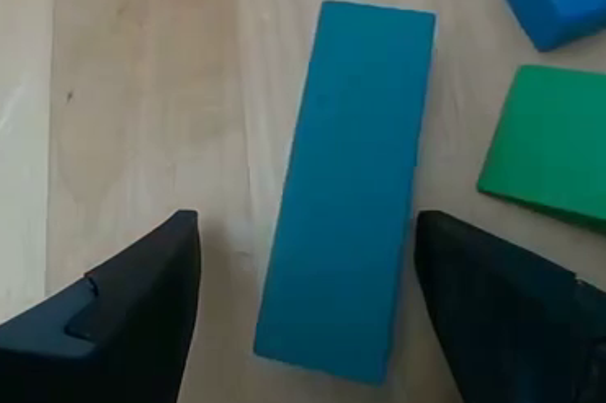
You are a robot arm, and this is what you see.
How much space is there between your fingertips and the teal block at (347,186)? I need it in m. 0.019 metres
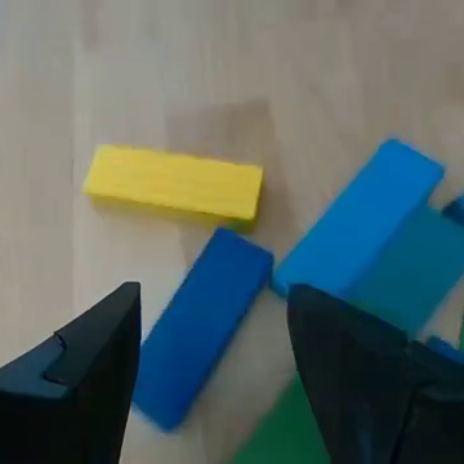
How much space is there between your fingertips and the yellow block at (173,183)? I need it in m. 0.073 metres
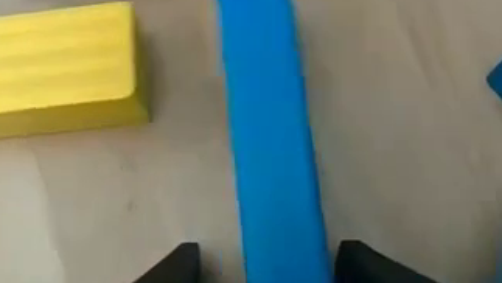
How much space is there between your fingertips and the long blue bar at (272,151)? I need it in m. 0.033 metres
